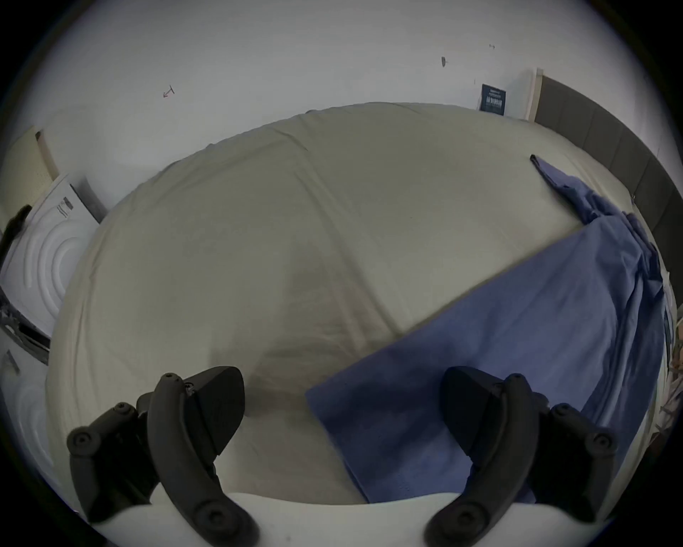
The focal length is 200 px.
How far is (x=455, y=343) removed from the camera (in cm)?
9.3

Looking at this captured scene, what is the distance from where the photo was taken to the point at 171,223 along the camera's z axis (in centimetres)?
19.4

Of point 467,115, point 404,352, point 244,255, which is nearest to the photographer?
point 404,352

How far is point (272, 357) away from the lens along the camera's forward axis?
0.323ft

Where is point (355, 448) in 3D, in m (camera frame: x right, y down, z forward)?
(0.006, 0.079, 0.069)

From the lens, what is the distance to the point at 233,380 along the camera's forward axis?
0.072m

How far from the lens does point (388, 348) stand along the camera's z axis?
95mm

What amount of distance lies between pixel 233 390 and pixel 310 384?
3.7cm

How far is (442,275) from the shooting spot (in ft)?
0.380

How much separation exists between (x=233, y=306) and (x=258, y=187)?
0.146 metres

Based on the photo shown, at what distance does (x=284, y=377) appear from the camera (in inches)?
3.63

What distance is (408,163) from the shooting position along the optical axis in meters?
0.197

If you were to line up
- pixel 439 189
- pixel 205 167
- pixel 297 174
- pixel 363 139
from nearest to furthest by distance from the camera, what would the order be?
1. pixel 439 189
2. pixel 297 174
3. pixel 363 139
4. pixel 205 167

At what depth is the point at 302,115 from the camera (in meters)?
0.433

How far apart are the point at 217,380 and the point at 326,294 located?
0.242 feet

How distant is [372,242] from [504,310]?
3.87 inches

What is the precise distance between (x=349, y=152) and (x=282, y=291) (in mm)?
199

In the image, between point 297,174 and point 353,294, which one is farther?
point 297,174

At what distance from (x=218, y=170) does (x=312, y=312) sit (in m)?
0.306

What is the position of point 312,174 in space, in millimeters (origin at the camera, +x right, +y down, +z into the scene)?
(-32, -107, 199)

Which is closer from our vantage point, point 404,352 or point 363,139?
point 404,352

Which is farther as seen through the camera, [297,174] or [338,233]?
[297,174]

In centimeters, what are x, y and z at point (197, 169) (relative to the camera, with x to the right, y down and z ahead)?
(-28.6, -20.9, 30.1)
